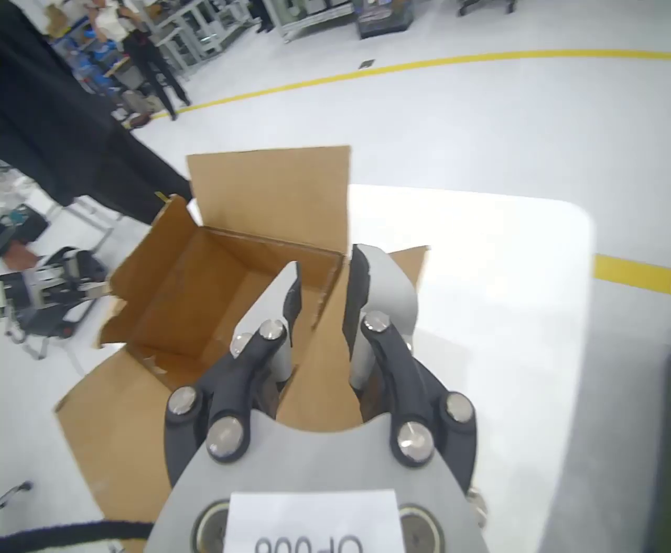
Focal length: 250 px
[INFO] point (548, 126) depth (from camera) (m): 1.14
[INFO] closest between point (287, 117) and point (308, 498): point (308, 498)
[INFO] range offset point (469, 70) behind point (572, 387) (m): 1.25
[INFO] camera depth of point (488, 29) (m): 1.65
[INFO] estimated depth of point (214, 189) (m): 0.39
